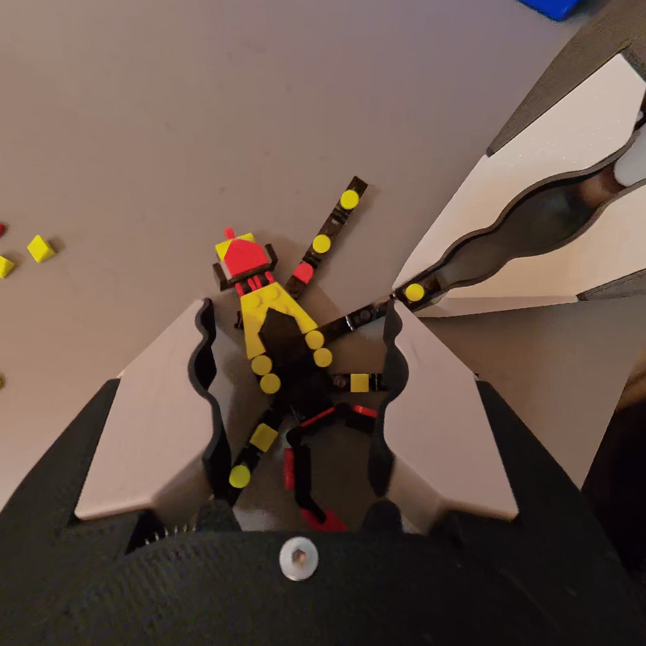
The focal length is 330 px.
Distance, the spot at <152, 310> to the spot at <251, 130> (centimeters)?
approx. 10.5 centimeters
Depth of the spot at <460, 204> from the viewer (centimeters)?
approx. 13.6 centimeters
Is the spot at <251, 130> at less than 40 centimeters from the camera? Return a boolean.
true
Can you tell me which is farther away, the spot at <152, 310> or the spot at <468, 270>?
the spot at <468, 270>
Estimate the distance between the camera and the spot at <621, 324>. I need it in centimeters.
approx. 19.2 centimeters
How far do you reckon the spot at <114, 558> is from the spot at <468, 270> (centimeters)?
approx. 18.3 centimeters
From where the camera is, is the spot at <364, 7> the more distant one compared to the spot at <114, 558>? Return a boolean.
true
How far does the spot at <621, 324> sit from the spot at <460, 204> (centimeters)?
approx. 13.3 centimeters
